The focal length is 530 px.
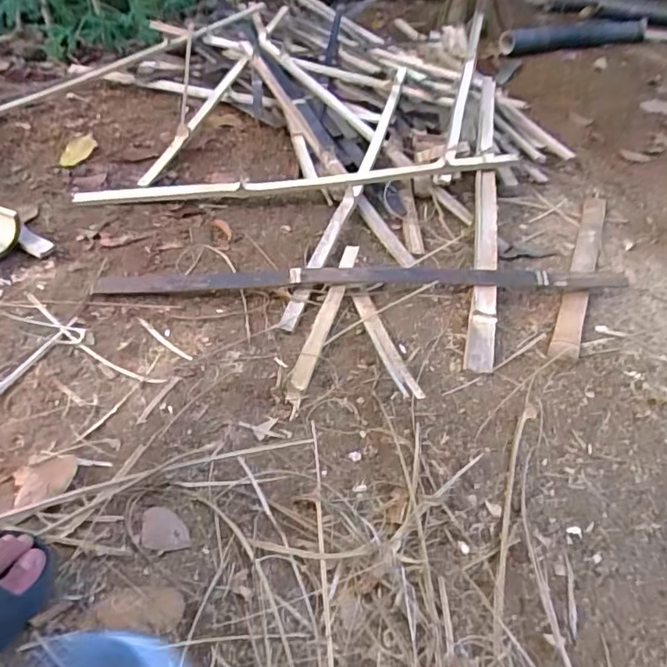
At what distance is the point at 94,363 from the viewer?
756 millimetres

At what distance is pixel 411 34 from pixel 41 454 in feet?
4.75

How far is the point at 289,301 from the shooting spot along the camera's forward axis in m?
0.86

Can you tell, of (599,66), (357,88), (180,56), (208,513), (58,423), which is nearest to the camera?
(208,513)

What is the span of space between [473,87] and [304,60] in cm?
44.6

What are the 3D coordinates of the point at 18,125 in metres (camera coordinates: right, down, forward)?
(-0.746, -0.493, 1.255)

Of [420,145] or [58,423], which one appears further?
[420,145]

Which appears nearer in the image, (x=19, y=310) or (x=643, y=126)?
(x=19, y=310)

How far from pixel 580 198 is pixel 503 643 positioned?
3.126ft

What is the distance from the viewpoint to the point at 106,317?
32.49 inches

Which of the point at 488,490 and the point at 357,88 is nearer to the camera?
the point at 488,490

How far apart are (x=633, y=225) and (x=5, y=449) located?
3.862 ft

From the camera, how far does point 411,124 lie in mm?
1277

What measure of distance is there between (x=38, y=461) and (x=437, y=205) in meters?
0.83

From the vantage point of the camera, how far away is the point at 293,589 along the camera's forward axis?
1.861 ft

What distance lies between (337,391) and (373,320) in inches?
5.83

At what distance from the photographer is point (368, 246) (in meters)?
0.99

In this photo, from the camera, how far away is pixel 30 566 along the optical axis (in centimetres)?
52.4

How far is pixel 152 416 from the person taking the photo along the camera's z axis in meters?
0.70

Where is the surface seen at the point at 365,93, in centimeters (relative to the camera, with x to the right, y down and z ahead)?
(8.1, -60.2, 133.0)

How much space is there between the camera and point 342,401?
73.7 cm

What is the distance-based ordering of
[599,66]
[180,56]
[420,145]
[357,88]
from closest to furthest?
[420,145]
[357,88]
[180,56]
[599,66]

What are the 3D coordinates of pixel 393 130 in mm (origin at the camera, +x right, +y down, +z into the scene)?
(133, -451, 1180)
